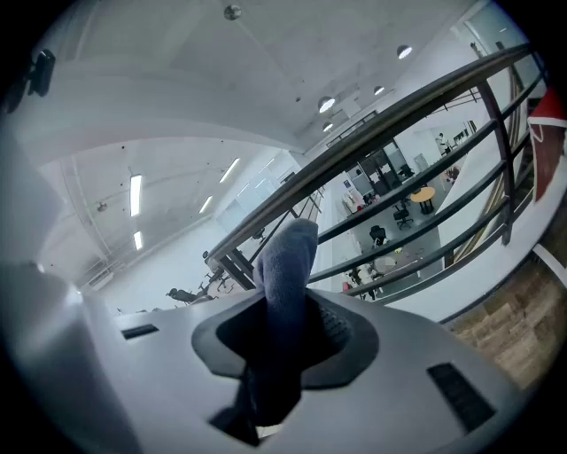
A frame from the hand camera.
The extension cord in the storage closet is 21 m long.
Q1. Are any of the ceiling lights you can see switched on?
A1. Yes, several are on.

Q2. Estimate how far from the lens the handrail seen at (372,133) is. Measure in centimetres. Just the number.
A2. 33.0

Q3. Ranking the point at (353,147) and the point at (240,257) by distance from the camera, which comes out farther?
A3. point at (240,257)

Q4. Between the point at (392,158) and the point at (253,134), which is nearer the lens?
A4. point at (253,134)

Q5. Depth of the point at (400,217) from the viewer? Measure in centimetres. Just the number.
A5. 437.6

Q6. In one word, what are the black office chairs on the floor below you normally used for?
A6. Sitting

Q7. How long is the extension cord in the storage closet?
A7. 21 m

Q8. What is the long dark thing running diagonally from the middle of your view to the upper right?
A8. A metal railing.

